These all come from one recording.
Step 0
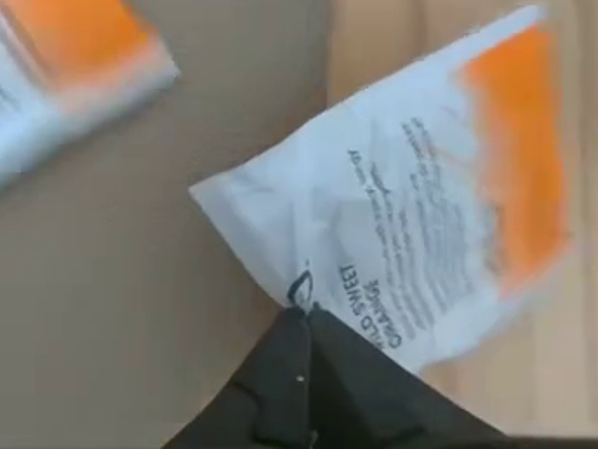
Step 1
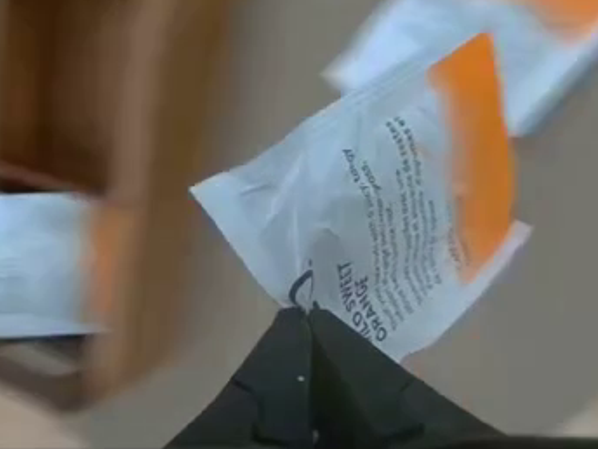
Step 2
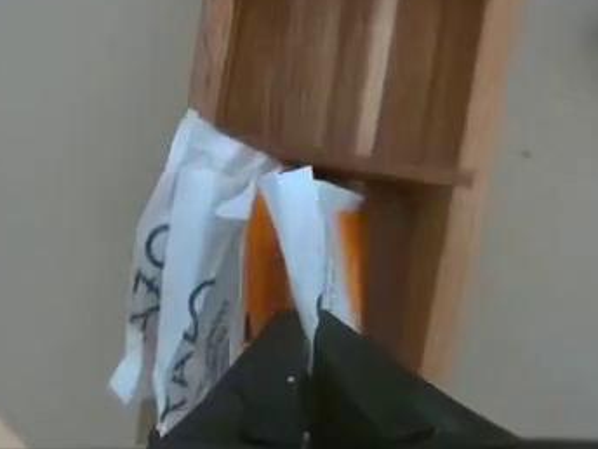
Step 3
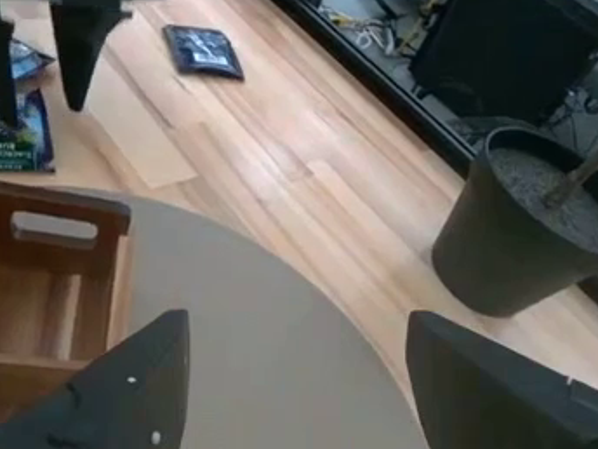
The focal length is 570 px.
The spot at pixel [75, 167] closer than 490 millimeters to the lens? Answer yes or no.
yes
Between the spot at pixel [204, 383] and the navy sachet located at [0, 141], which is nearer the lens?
the spot at pixel [204, 383]
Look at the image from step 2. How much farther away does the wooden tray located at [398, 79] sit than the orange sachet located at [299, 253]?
82 millimeters
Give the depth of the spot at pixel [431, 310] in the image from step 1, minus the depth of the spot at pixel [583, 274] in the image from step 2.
-73 millimeters
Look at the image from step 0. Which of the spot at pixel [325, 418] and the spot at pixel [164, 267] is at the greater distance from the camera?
the spot at pixel [164, 267]
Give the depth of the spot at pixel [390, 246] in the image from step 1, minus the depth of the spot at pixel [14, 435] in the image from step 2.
-72 millimeters
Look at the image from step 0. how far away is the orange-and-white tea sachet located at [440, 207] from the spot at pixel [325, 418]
55 millimeters
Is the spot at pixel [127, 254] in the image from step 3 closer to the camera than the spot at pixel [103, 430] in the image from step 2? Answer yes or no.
no
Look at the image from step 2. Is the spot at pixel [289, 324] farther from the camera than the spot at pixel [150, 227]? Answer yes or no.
no
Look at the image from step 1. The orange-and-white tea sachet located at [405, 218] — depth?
116 millimeters
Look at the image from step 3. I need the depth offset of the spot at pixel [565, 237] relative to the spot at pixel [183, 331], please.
257 millimeters
